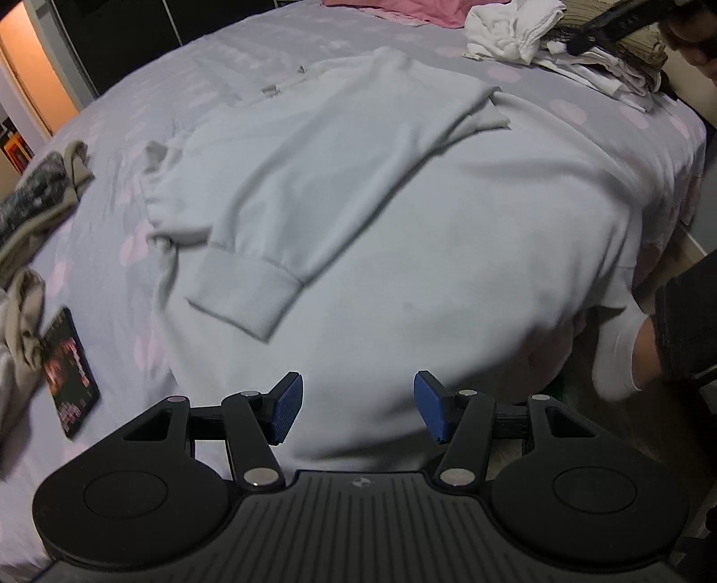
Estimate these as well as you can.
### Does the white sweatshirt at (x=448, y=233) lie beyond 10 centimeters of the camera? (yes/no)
Yes

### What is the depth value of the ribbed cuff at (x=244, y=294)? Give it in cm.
Around 26.0 centimeters

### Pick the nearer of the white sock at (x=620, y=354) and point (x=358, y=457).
Point (x=358, y=457)

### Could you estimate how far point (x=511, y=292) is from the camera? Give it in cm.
Around 25.4 centimeters

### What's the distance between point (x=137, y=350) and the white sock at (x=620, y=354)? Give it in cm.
Around 57.9 centimeters

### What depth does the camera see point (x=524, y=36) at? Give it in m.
Around 0.449 meters

